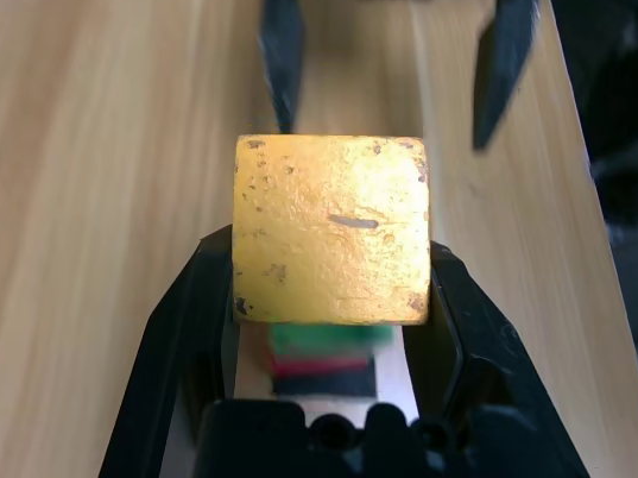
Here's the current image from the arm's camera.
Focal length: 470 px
Give me the width of the yellow block located at column 330, row 239, please. I need it in millimetres.
42 millimeters
I want to know how far the yellow block located at column 330, row 239 is from the camera. I need it in millimetres.
101 millimeters
